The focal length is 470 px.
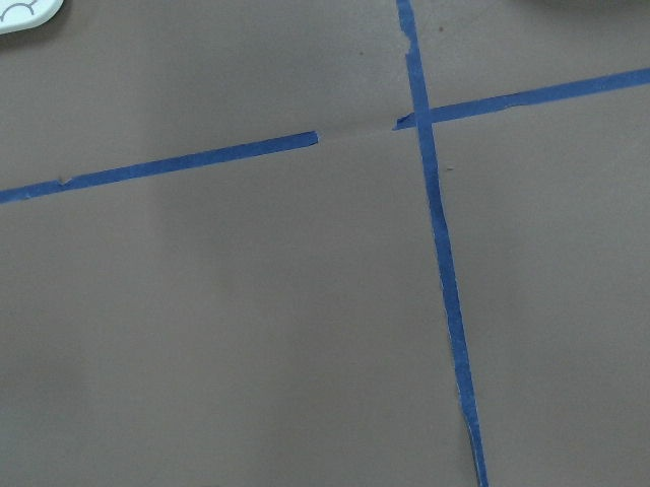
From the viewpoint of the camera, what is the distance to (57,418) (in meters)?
0.340

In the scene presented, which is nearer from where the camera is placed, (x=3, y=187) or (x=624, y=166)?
(x=624, y=166)

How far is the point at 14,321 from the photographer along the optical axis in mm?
348

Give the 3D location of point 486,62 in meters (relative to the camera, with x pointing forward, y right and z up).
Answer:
(0.311, 0.107, 0.119)

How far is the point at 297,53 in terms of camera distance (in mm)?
329

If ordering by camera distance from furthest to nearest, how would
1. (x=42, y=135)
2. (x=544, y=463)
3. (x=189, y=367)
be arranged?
(x=42, y=135) → (x=189, y=367) → (x=544, y=463)

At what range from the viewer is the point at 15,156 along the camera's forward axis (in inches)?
13.97

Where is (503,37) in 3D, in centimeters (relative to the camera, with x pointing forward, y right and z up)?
(31.1, 11.7, 13.6)

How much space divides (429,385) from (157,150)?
0.249 m

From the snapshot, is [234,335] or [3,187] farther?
[3,187]

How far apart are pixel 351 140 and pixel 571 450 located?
0.243m

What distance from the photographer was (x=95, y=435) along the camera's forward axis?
0.336 meters

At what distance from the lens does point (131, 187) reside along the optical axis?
341 millimetres

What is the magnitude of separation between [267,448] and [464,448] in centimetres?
13.0

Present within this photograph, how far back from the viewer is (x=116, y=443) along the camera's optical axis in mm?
333

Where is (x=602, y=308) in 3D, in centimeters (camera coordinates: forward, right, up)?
(29.4, 17.3, -4.2)

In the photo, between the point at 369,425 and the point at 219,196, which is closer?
the point at 369,425

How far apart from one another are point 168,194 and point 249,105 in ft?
0.283

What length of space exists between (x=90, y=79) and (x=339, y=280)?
23.8cm

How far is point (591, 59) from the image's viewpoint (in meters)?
0.303

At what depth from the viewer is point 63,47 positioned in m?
0.354

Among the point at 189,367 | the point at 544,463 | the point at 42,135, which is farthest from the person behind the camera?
the point at 42,135

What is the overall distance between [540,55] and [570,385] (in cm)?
21.3
